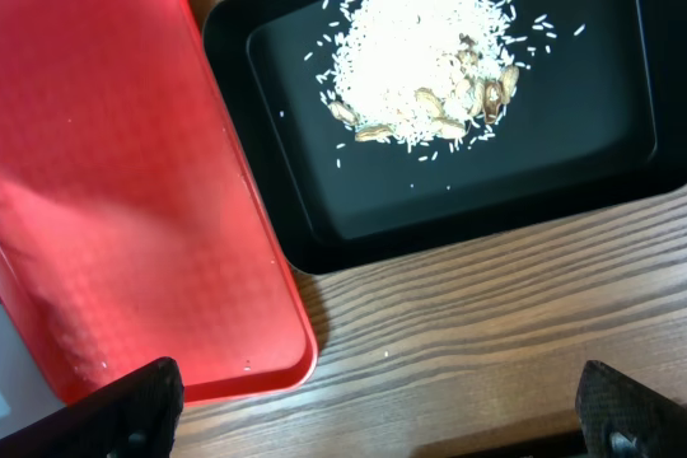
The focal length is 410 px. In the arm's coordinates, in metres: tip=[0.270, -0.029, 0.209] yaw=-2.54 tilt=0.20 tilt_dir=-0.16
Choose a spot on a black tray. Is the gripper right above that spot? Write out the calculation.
Black tray: at (599, 145)
Spot straight below the gripper: (424, 191)
Error right in the picture ≈ 0.114 m
Error up in the picture ≈ 0.036 m
Picture right, in the arm's axes = (cos(yaw), sin(yaw)) = (cos(-2.54), sin(-2.54)) = (-0.824, -0.566)
Picture up, in the arm's axes = (-sin(yaw), cos(yaw)) = (0.566, -0.824)
Move = error right * picture right + error up * picture up = 0.114 * (-0.824, -0.566) + 0.036 * (0.566, -0.824) = (-0.074, -0.094) m
Target = tip + move = (0.270, -0.029) + (-0.074, -0.094) = (0.196, -0.123) m
Distance to move = sqrt((-0.074)^2 + (-0.094)^2) = 0.120 m
Lined up (within 0.02 m)? 0.120 >= 0.02, so no
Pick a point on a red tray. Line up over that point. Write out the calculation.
Red tray: at (130, 255)
Spot straight below the gripper: (424, 191)
Error right in the picture ≈ -0.256 m
Error up in the picture ≈ -0.069 m
Picture right, in the arm's axes = (cos(yaw), sin(yaw)) = (cos(-2.54), sin(-2.54)) = (-0.824, -0.566)
Picture up, in the arm's axes = (-sin(yaw), cos(yaw)) = (0.566, -0.824)
Move = error right * picture right + error up * picture up = -0.256 * (-0.824, -0.566) + (-0.069) * (0.566, -0.824) = (0.172, 0.202) m
Target = tip + move = (0.270, -0.029) + (0.172, 0.202) = (0.442, 0.173) m
Distance to move = sqrt(0.172^2 + 0.202^2) = 0.265 m
Lined up before moving (within 0.02 m)? 0.265 >= 0.02, so no
